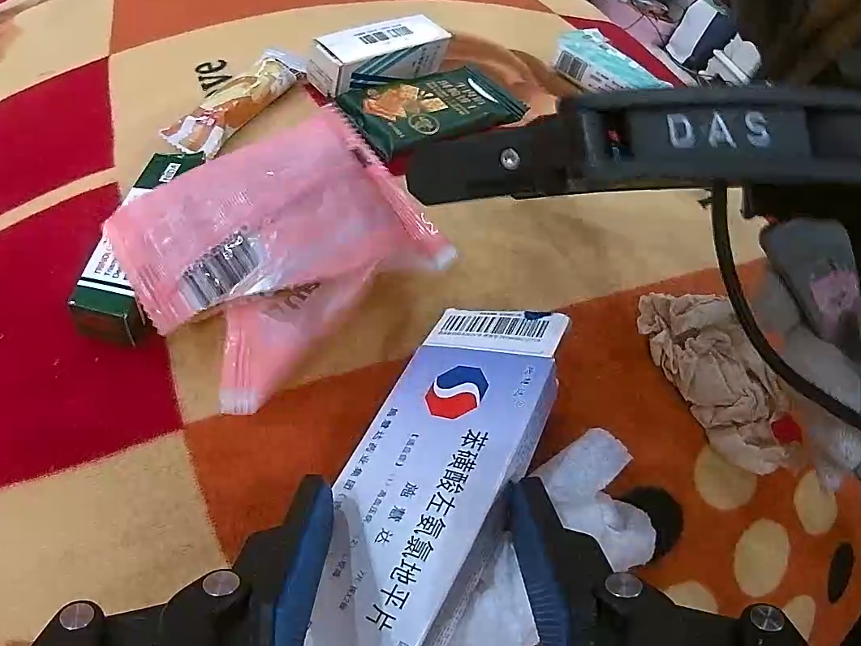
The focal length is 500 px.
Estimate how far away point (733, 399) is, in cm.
16.6
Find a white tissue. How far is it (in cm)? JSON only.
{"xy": [492, 638], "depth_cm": 11.3}
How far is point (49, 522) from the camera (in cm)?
11.9
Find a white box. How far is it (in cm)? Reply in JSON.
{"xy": [402, 49], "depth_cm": 20.9}
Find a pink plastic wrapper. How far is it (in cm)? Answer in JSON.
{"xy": [271, 334], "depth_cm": 14.4}
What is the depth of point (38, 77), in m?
0.201
